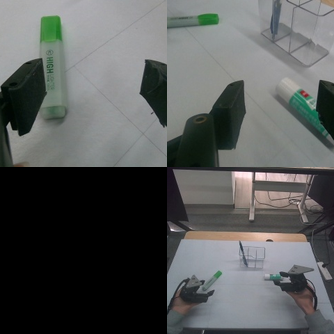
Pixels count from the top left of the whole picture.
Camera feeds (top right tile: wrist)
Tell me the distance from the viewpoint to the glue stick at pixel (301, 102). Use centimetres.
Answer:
About 16.9 cm
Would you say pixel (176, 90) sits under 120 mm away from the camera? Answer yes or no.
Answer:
No
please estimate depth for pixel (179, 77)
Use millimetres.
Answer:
About 248 mm
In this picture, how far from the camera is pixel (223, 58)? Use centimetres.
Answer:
About 26.6 cm
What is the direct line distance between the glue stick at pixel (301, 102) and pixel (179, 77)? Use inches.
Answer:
About 7.4 in
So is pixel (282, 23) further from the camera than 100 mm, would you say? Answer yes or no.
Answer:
Yes
